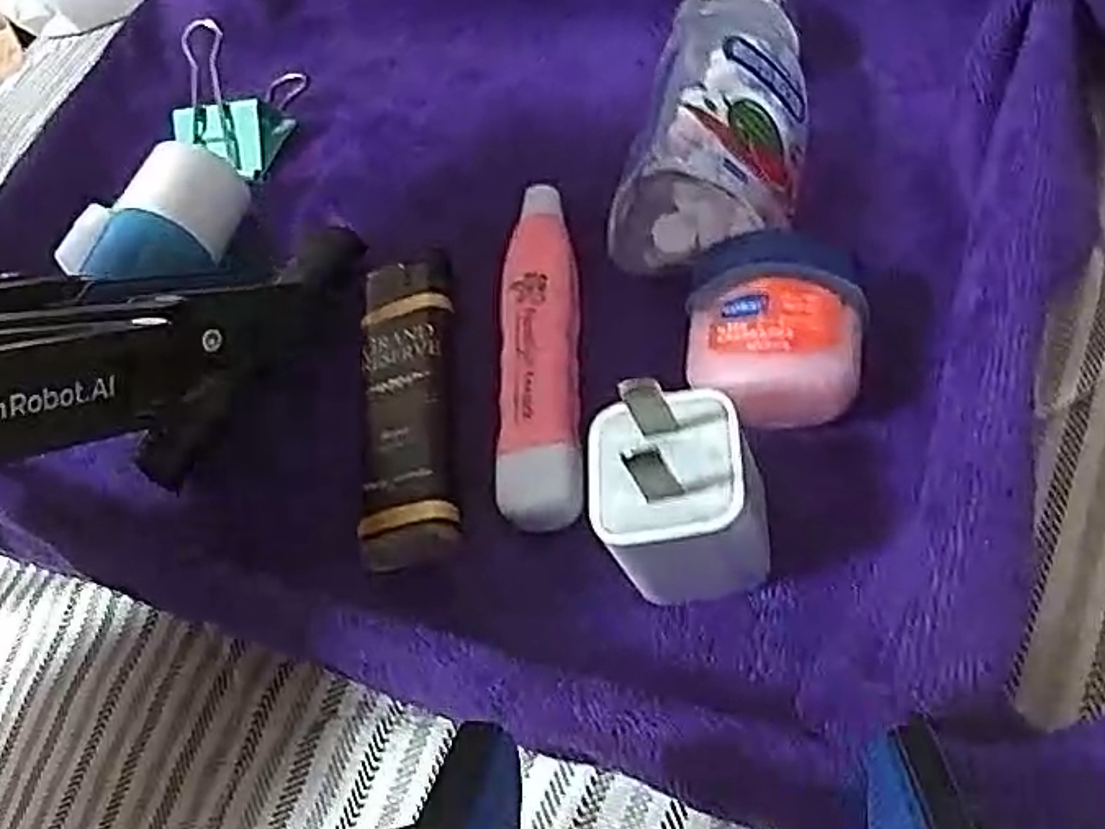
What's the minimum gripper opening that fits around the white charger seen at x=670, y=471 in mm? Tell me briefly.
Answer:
29 mm, roughly.
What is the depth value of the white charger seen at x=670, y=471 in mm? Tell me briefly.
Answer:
168 mm, roughly.
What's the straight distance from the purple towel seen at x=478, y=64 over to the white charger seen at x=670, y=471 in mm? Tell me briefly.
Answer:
It's about 180 mm.
